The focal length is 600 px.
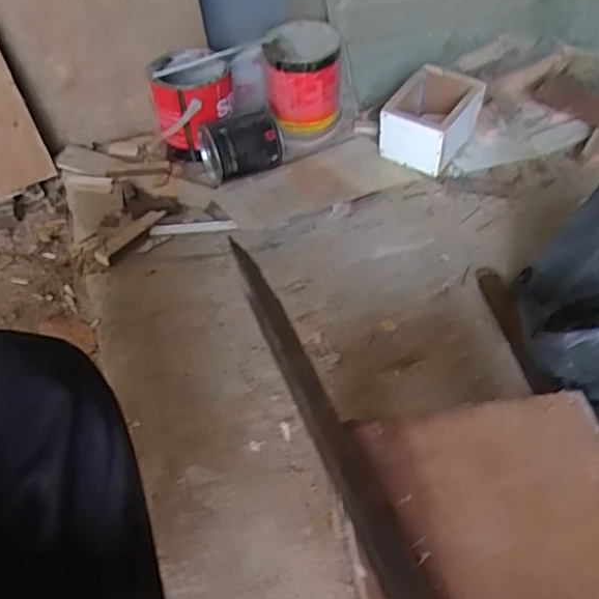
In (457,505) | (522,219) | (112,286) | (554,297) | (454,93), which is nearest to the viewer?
(457,505)

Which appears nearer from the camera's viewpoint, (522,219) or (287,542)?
(287,542)

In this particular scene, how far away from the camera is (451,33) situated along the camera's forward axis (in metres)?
1.281

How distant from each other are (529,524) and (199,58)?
1.003 m

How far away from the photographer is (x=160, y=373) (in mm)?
822

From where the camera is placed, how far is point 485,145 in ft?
3.794

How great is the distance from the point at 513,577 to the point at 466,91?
0.896 m

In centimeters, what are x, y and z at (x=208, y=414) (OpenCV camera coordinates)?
(-11.7, 14.8, 77.3)

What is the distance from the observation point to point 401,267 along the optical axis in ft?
3.124

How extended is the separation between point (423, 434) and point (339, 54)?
0.885 meters

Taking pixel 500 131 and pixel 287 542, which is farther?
pixel 500 131

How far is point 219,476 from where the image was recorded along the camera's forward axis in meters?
0.716

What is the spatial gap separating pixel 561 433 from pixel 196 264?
63.3 cm

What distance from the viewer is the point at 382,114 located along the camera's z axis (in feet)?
3.553

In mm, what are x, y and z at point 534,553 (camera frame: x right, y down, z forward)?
(173, 187, 443)

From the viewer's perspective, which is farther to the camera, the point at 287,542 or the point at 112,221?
the point at 112,221

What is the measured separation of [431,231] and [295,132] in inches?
14.13

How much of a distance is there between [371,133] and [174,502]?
0.797 m

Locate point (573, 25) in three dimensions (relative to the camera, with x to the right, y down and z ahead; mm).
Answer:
(601, -601, 1315)

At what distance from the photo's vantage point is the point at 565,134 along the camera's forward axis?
1.153 metres

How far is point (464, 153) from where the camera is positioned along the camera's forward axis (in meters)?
1.143

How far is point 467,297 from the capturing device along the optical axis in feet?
2.960

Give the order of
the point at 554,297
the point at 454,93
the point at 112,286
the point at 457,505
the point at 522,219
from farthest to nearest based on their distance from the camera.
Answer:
the point at 454,93 > the point at 522,219 > the point at 112,286 > the point at 554,297 > the point at 457,505
